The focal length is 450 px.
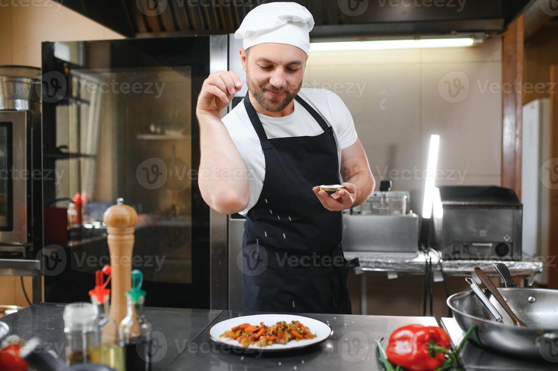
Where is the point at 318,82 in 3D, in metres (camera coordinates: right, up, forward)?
(0.28, 0.72, 3.11)

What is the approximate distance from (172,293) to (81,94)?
1.19 m

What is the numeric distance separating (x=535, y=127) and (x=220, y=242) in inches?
162

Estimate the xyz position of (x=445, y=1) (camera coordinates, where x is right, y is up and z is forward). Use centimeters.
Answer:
(94, 104, 252)

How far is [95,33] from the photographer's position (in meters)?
3.40

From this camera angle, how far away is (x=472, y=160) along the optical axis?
304 centimetres

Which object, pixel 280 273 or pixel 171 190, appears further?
pixel 171 190

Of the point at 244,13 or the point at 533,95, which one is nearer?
the point at 244,13

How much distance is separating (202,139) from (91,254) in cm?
131

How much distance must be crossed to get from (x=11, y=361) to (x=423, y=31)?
272 cm

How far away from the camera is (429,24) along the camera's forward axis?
102 inches

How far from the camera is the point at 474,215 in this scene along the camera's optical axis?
2473 millimetres

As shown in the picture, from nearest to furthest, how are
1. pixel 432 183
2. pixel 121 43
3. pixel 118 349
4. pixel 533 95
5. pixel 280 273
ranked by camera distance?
pixel 118 349, pixel 280 273, pixel 121 43, pixel 432 183, pixel 533 95

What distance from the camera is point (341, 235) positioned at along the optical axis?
69.4 inches

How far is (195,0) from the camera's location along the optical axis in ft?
8.38

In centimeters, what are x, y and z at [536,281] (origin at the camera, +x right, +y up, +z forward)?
(293, -110, 507)

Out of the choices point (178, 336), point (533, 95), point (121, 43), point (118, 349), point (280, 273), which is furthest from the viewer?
point (533, 95)

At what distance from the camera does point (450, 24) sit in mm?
2613

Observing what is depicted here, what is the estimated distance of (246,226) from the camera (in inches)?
70.6

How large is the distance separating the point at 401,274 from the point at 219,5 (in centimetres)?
183

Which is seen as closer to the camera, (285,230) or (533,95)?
(285,230)

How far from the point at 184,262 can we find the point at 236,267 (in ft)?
0.92

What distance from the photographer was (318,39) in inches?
115
